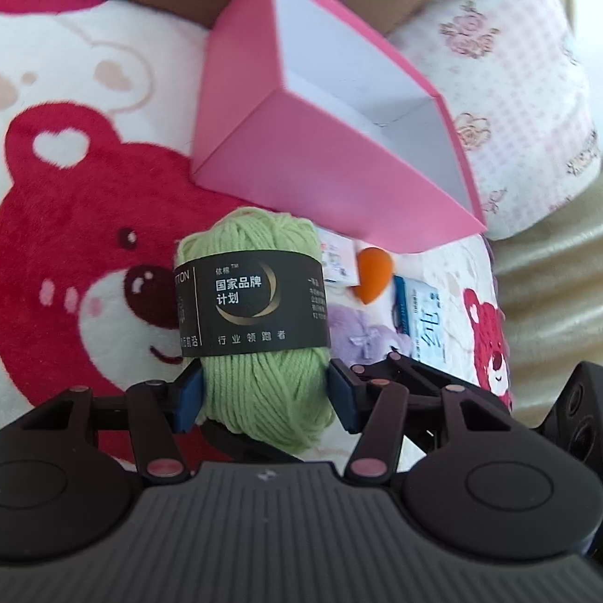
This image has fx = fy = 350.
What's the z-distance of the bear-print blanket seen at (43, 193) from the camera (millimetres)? Looks like 170 mm.
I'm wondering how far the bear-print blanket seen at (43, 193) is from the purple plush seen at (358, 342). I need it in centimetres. ~24.0 cm
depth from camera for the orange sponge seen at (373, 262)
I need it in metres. 0.305 m.
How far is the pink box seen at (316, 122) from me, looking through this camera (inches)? About 6.9 in from the camera.
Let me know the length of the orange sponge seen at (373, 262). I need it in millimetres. I make the orange sponge seen at (373, 262) about 51 mm.
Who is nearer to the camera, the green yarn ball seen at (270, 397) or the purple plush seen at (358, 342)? The nearer one is the green yarn ball.
